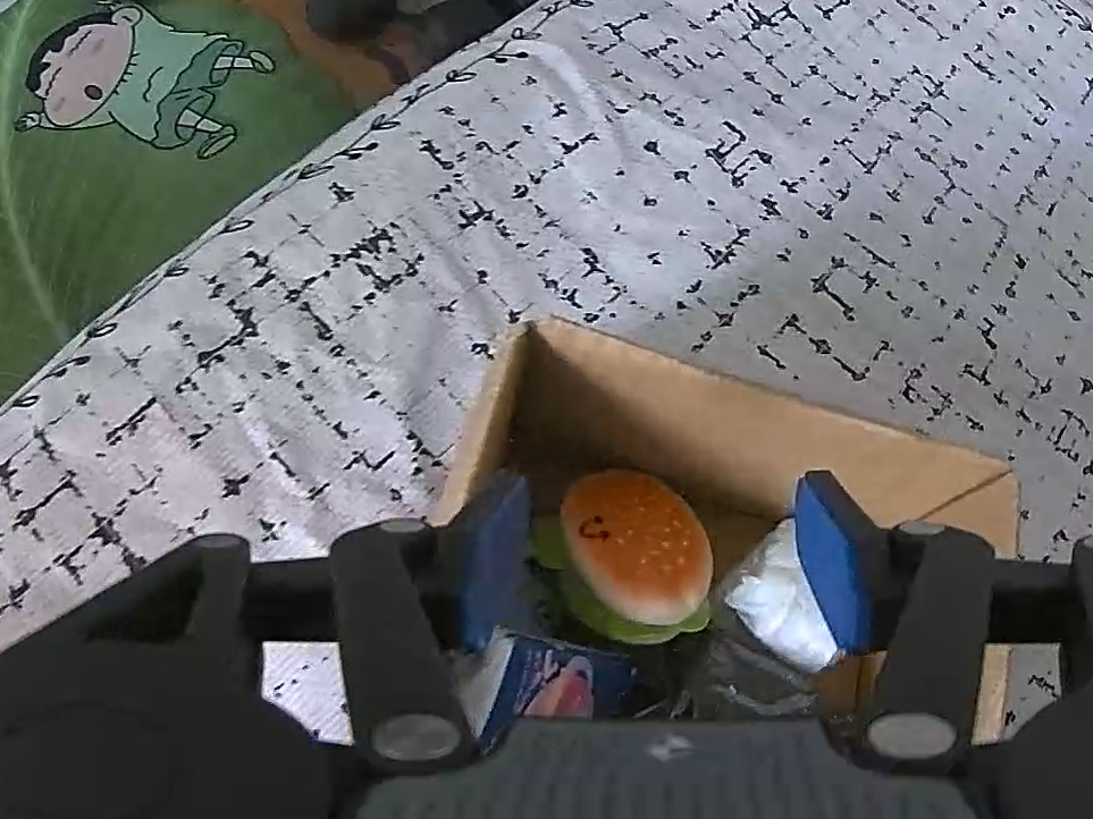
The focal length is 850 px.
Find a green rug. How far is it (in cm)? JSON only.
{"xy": [90, 133], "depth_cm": 80.0}
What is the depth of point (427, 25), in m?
1.029
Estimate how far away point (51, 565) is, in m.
0.214
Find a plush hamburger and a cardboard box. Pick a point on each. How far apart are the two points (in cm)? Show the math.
Plush hamburger: at (631, 548), depth ≈ 25.0 cm
Cardboard box: at (569, 399), depth ≈ 25.4 cm
Gap across the image ≈ 5.0 cm
Depth gap = 25.4 - 25.0 = 0.4 cm
Total distance = sqrt(gap across the image^2 + depth gap^2) = sqrt(5.0^2 + 0.4^2) = 5.0 cm
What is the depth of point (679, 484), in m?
0.284
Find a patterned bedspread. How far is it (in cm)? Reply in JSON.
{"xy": [827, 143], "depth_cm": 42.8}
